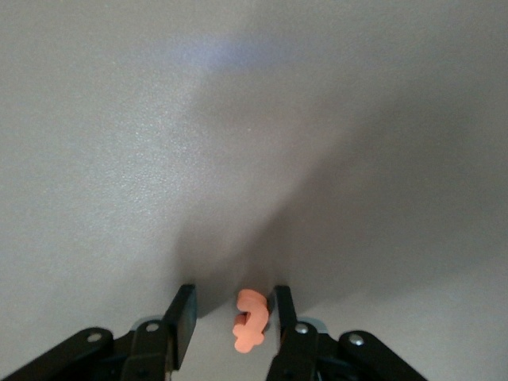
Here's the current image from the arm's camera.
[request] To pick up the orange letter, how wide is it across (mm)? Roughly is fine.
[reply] 17 millimetres
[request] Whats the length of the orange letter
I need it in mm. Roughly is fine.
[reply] 32 millimetres
